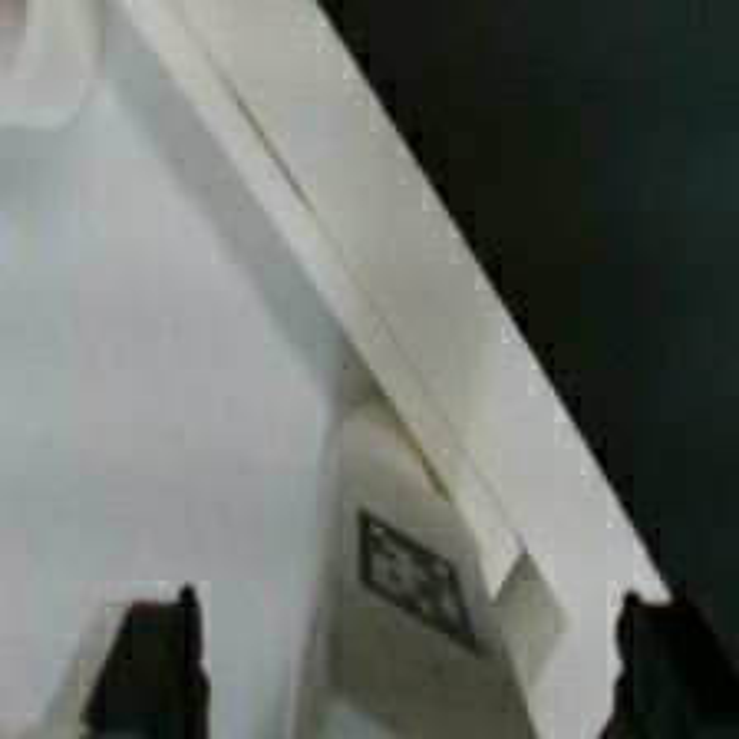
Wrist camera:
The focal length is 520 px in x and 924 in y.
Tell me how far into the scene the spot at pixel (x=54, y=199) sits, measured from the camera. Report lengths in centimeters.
Looks like 14.2 cm.
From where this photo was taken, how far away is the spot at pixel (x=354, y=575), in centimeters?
8.2 cm.
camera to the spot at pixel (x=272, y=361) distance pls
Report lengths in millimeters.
About 150 mm.
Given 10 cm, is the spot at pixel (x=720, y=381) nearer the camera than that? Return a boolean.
false
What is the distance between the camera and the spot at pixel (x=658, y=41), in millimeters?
Roughly 147 mm.
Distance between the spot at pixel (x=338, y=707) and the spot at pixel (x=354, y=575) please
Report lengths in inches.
The distance is about 0.7 in.
